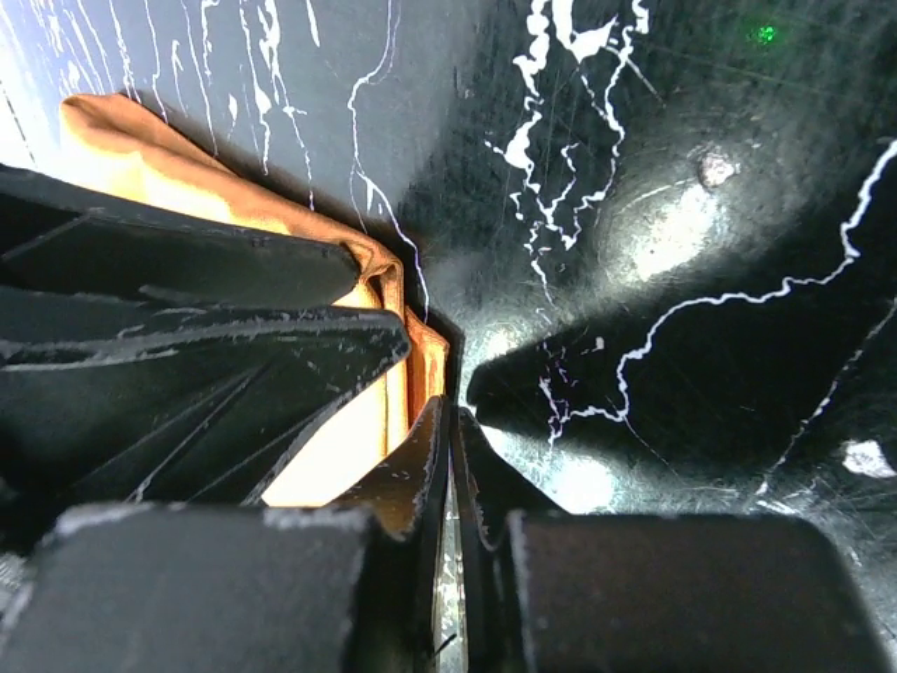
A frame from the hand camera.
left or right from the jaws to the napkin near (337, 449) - left
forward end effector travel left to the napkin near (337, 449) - 0.018 meters
